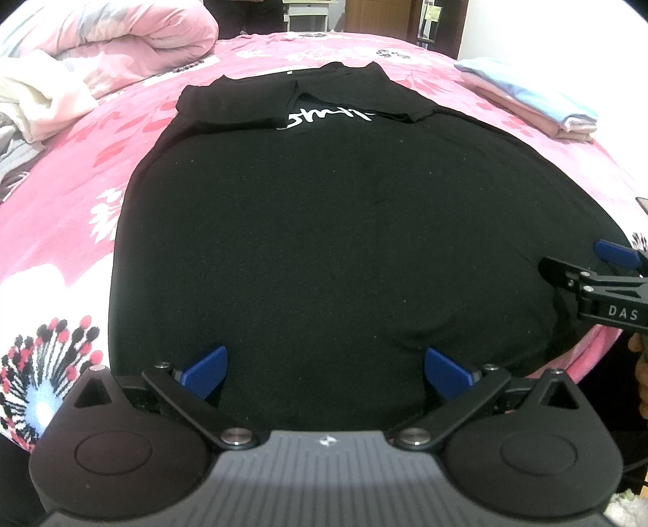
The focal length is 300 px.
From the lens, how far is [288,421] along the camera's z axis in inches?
4.98

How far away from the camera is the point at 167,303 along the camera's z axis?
153 mm

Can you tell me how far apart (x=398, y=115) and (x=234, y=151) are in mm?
197

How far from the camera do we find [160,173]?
0.770ft

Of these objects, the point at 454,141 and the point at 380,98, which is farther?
the point at 380,98

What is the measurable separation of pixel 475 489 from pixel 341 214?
0.183 metres

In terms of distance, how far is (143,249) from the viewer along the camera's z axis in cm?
17.5

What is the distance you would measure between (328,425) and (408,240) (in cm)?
12.3

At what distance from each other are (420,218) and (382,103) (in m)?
0.234

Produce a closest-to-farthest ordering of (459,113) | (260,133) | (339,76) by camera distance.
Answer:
(260,133) < (459,113) < (339,76)

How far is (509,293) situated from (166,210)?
0.816ft

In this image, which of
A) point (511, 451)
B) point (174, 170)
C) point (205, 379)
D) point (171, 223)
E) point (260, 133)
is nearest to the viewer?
point (511, 451)

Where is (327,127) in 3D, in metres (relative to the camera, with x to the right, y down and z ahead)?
(0.001, -0.162, 0.298)

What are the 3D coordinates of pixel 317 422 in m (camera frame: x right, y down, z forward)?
(-0.004, 0.066, 0.127)

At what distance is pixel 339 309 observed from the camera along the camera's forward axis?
0.158m

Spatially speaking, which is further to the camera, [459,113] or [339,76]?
[339,76]

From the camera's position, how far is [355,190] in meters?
0.222

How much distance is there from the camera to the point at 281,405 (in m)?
0.130

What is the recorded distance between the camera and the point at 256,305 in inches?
6.21

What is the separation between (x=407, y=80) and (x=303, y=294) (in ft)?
1.751

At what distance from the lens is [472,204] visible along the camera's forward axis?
0.720 ft

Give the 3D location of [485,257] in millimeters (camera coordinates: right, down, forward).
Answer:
(109, -13, 185)

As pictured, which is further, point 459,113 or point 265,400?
point 459,113
